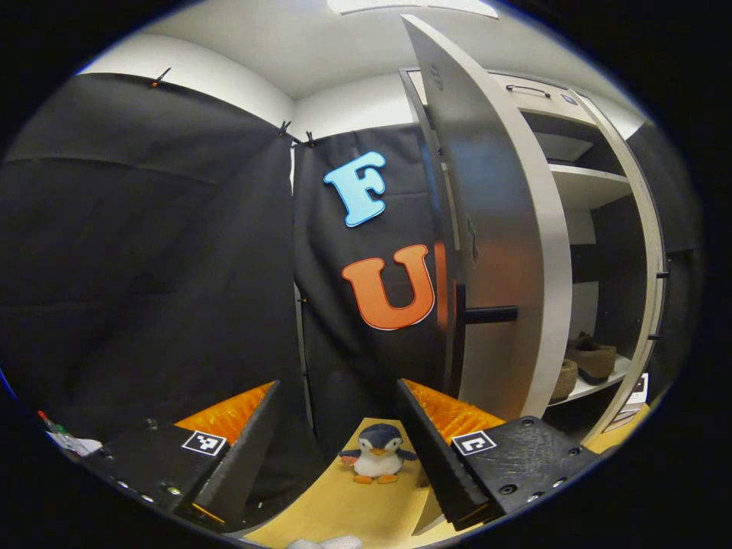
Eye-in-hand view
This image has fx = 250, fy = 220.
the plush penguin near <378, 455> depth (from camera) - 441 mm
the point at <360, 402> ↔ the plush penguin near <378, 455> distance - 539 mm
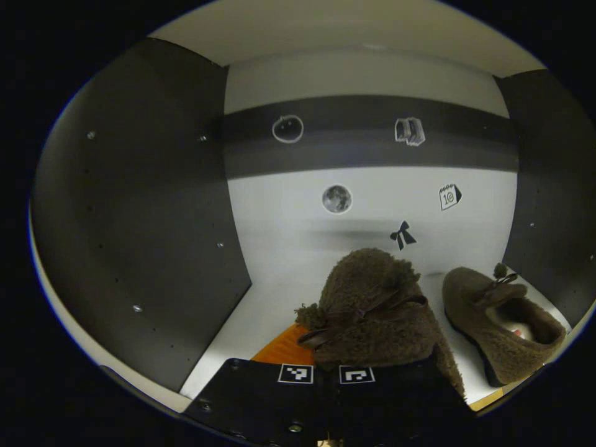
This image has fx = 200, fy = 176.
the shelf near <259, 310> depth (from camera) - 258 mm
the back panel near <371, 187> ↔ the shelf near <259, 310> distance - 248 mm
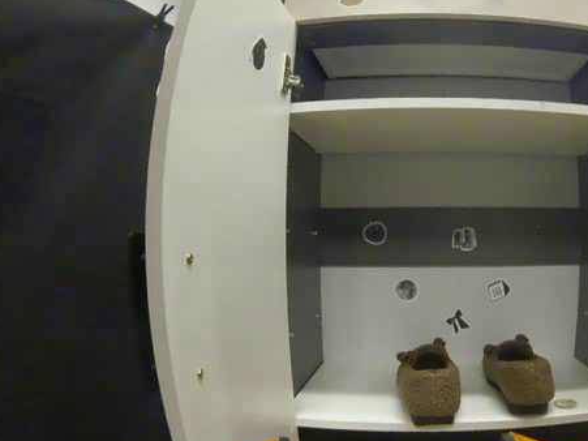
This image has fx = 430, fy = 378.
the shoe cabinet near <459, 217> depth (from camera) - 696 mm
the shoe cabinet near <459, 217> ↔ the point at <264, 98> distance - 443 mm
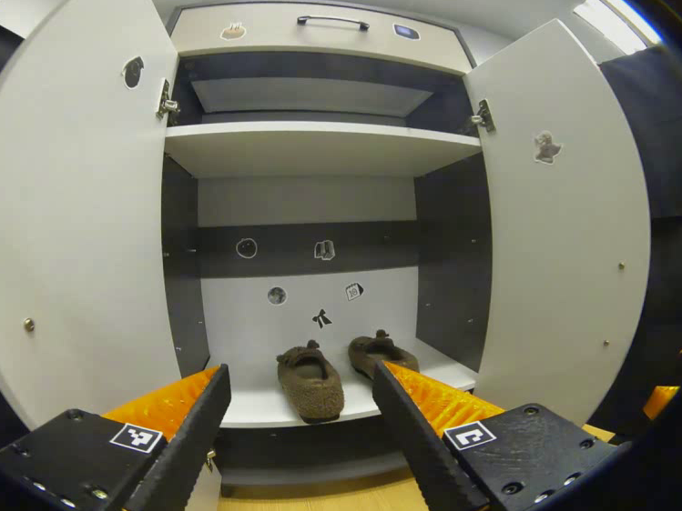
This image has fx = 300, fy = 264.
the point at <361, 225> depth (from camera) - 627 mm
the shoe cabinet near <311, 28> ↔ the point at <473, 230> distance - 455 mm
